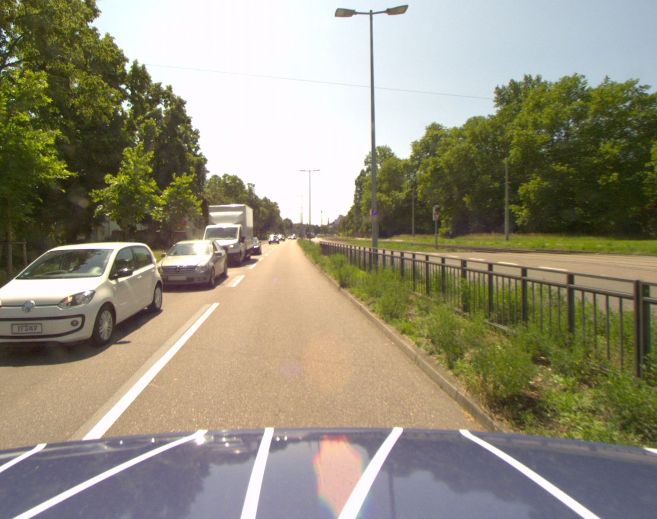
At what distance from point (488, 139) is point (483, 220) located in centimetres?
1577

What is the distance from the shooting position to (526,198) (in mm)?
59729

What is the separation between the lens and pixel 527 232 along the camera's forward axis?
59078 mm

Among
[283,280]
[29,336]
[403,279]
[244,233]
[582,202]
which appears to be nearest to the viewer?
[29,336]

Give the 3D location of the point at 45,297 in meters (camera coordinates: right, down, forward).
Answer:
(-3.94, 0.54, 4.75)

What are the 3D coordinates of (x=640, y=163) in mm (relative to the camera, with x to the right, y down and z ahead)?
(37556, -11999, 53097)

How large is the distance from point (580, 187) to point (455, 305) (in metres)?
64.7

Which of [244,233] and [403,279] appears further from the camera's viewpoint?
[244,233]

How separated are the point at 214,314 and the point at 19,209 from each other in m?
7.00

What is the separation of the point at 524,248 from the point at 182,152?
31899 mm

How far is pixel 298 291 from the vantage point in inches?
435

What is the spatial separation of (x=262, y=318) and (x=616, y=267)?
53.9ft

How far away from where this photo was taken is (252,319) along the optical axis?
7451 millimetres

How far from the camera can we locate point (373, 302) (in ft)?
26.1

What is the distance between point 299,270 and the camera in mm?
16780

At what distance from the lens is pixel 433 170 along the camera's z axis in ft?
226

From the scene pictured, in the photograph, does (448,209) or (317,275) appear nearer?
(317,275)

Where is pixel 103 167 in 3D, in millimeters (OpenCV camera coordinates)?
(-14319, -5759, 21767)

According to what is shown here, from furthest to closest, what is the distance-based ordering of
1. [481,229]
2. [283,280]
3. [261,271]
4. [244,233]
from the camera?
[481,229]
[244,233]
[261,271]
[283,280]

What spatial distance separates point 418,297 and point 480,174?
63574mm

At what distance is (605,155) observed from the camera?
5323 cm

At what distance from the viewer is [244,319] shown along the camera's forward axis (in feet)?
24.3

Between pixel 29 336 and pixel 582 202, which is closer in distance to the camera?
pixel 29 336
